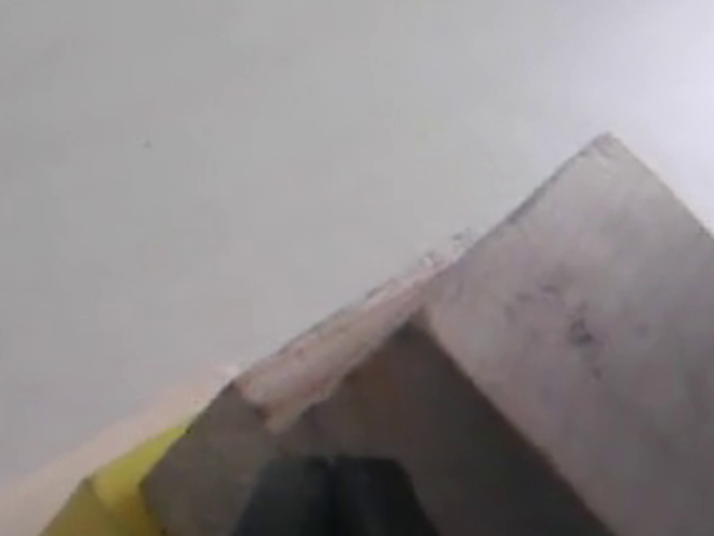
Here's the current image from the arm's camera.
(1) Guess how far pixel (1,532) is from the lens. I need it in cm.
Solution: About 24.7 cm
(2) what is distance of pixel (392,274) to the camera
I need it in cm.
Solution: About 41.1 cm
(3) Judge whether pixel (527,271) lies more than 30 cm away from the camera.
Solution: No
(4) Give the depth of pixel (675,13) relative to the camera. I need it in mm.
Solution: About 528 mm
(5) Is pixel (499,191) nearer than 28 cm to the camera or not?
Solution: No
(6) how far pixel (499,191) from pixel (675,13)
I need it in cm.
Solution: About 14.3 cm
